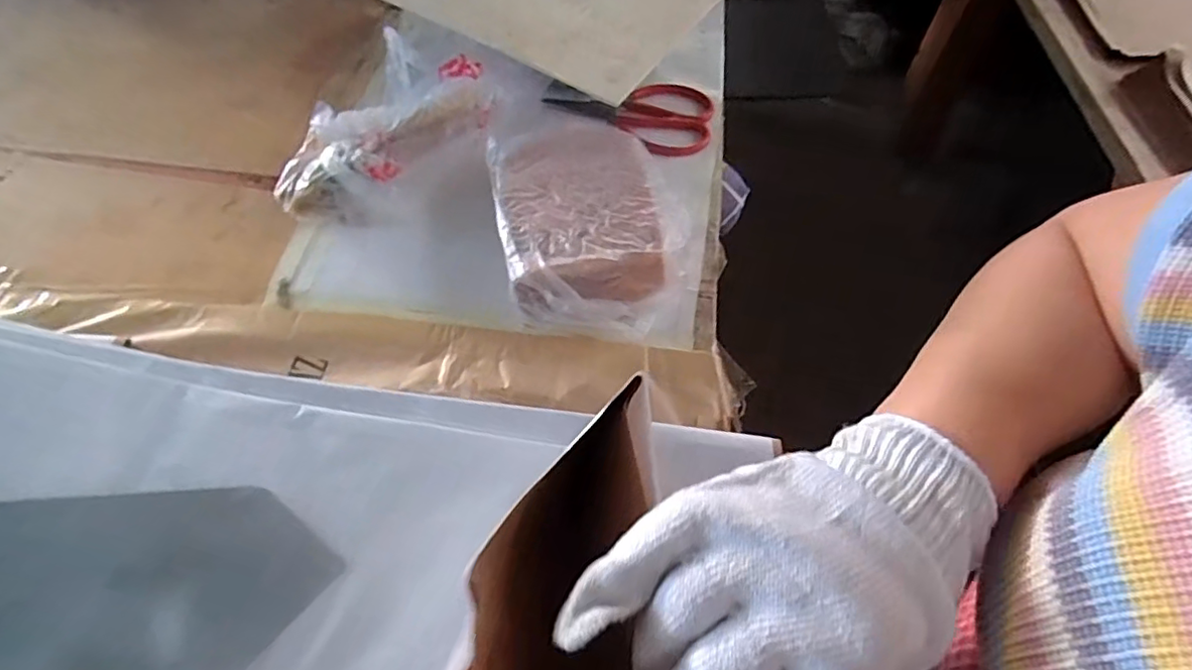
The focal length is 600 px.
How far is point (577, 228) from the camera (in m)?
0.45
